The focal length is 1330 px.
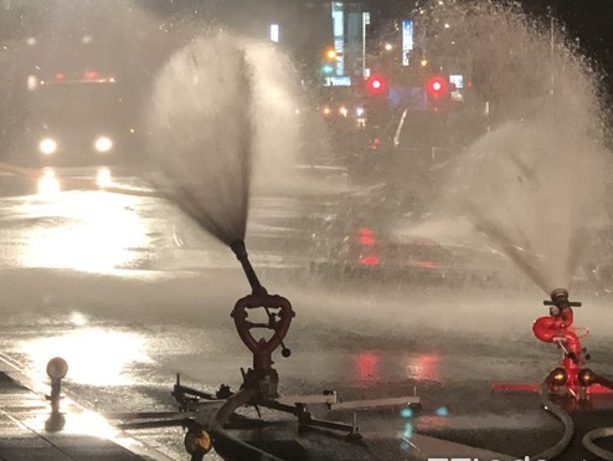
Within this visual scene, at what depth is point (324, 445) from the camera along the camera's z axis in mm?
9256

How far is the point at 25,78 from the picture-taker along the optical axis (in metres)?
66.5

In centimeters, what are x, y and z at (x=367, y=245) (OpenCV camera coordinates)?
(111, 27, 2422)

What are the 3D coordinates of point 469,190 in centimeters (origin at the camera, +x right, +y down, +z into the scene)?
(425, -104, 3486)

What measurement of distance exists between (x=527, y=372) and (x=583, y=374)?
1.55 metres

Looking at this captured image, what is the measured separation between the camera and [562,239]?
892 inches

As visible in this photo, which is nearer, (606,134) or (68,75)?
(606,134)

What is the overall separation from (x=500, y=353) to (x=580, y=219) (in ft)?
44.9

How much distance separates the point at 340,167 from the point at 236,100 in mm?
27299

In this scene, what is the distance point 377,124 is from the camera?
56.6 metres

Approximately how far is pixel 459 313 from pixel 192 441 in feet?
28.3

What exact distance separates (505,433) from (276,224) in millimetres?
19058

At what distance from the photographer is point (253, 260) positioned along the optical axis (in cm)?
2156

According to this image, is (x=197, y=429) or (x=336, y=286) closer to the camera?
(x=197, y=429)

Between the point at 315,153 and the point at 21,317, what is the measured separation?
181ft

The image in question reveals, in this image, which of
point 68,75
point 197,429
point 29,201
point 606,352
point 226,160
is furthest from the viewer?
point 68,75

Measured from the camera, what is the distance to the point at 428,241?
981 inches

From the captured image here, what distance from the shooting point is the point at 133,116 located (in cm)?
6006

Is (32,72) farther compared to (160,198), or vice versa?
(32,72)

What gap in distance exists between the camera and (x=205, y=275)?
1950cm

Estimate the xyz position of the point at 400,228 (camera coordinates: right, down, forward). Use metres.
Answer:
(1.93, -0.05, 27.56)

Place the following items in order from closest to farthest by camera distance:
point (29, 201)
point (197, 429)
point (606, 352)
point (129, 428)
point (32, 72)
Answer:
point (197, 429)
point (129, 428)
point (606, 352)
point (29, 201)
point (32, 72)

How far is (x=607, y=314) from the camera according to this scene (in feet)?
52.6
